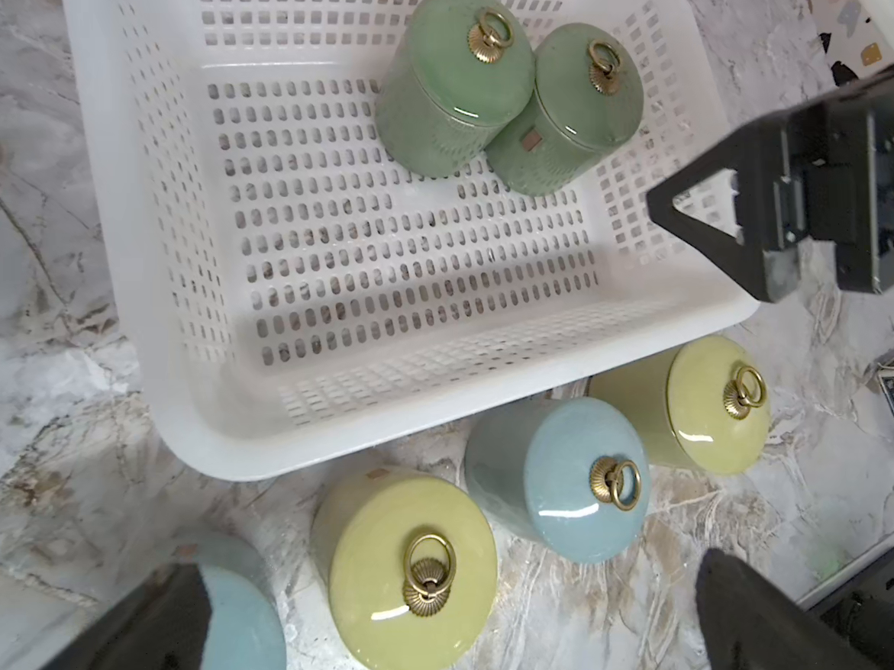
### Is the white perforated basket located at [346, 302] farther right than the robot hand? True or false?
false

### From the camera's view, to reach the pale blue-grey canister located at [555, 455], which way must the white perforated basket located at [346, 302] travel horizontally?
right

